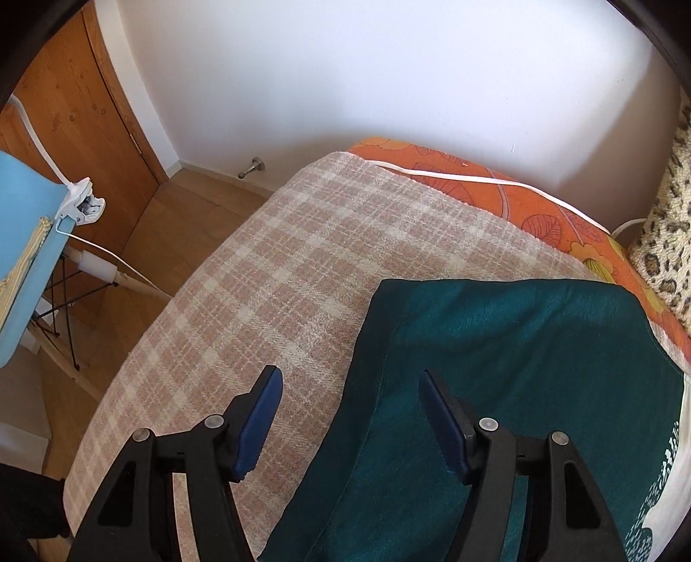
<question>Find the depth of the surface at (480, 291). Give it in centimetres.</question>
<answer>15.2 centimetres</answer>
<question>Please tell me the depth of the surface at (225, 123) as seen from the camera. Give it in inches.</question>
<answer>23.5 inches</answer>
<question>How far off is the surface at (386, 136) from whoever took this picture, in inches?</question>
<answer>14.9 inches</answer>
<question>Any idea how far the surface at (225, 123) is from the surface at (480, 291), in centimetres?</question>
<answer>80.9 centimetres</answer>
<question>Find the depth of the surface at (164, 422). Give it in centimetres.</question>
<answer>14.1 centimetres</answer>
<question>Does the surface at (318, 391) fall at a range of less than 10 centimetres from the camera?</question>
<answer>nope</answer>
